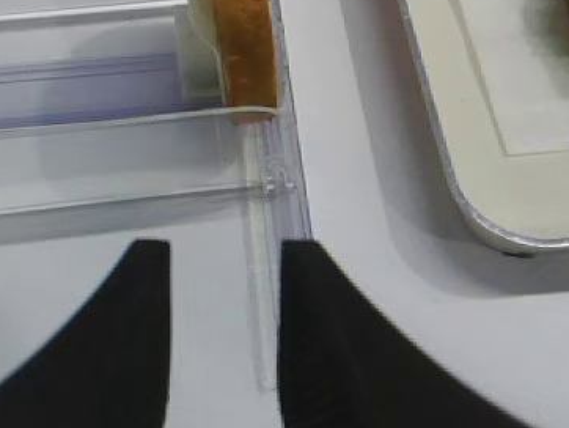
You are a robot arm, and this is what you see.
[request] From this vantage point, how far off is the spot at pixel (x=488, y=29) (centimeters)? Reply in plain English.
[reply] Looking through the camera, the spot at pixel (x=488, y=29) is about 36.0 cm away.
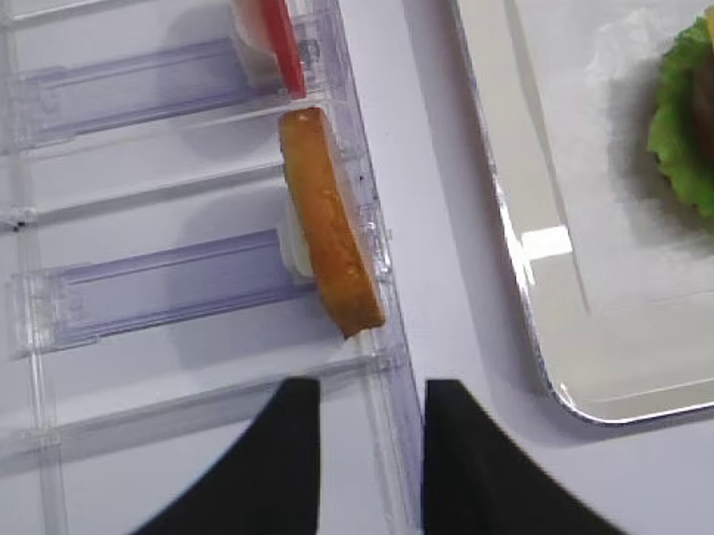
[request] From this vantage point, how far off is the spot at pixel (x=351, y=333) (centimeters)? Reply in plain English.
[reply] Looking through the camera, the spot at pixel (x=351, y=333) is about 29.5 cm away.
